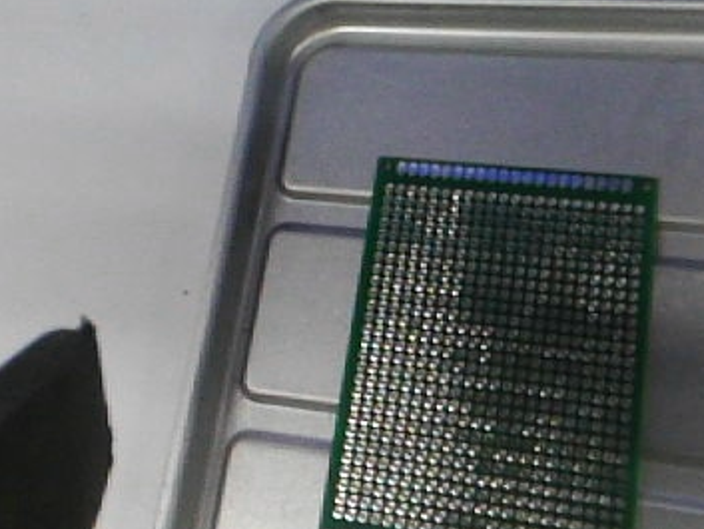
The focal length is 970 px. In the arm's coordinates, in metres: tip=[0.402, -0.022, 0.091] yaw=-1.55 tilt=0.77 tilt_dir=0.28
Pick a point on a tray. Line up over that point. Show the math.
Tray: at (254, 264)
Going straight down, the gripper lands at: (522, 430)
Gap right in the image: about -0.055 m
Gap up in the image: about 0.037 m
Image right, in the arm's axes = (cos(yaw), sin(yaw)) = (cos(-1.55), sin(-1.55)) = (0.021, -1.000)
Image up, in the arm's axes = (-sin(yaw), cos(yaw)) = (1.000, 0.021)
Move = gap right * image right + gap up * image up = -0.055 * (0.021, -1.000) + 0.037 * (1.000, 0.021) = (0.036, 0.056) m
New position = tip + move = (0.402, -0.022) + (0.036, 0.056) = (0.438, 0.034) m
Distance to move = sqrt(0.036^2 + 0.056^2) = 0.067 m
Already lined up (within 0.02 m)? 0.067 >= 0.02, so no
